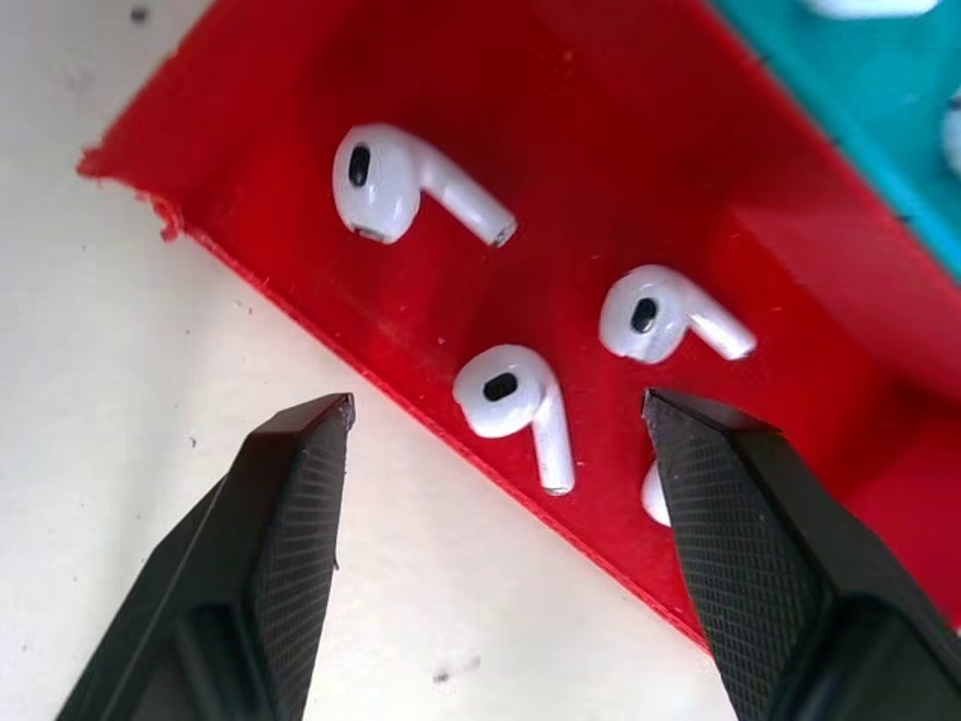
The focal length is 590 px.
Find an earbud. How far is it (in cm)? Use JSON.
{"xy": [385, 165], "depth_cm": 10.2}
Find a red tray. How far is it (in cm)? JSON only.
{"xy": [638, 143], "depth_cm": 12.4}
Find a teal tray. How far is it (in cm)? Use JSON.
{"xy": [876, 81], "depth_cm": 12.5}
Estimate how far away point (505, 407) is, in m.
0.118
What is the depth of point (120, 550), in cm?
13.3
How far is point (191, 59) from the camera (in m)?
0.079
